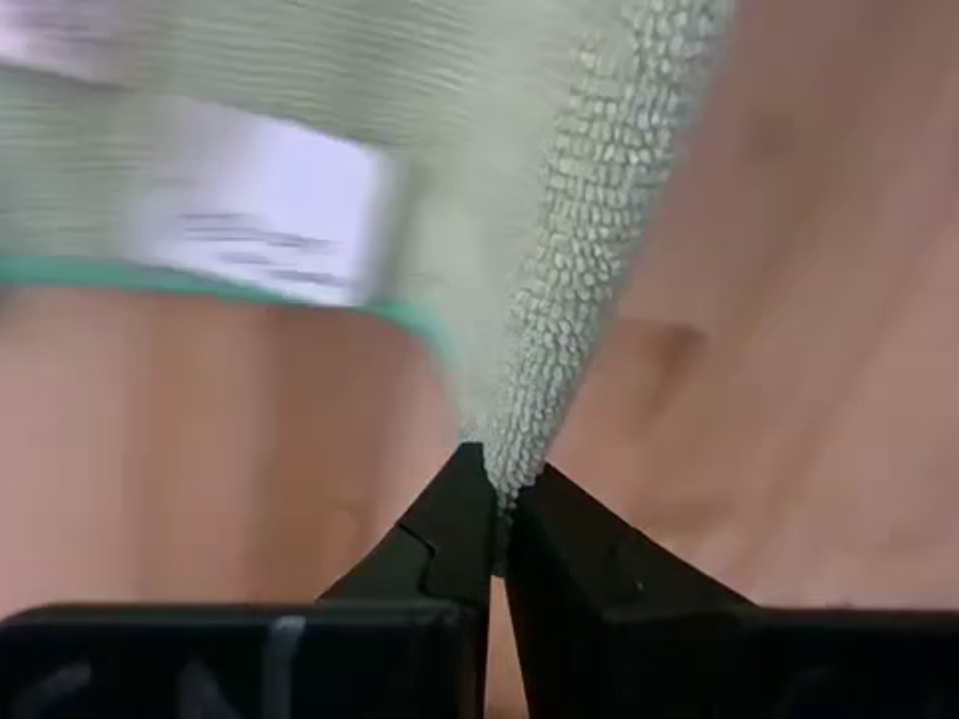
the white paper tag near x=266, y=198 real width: 4.9 cm
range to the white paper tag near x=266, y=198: 14.0 cm
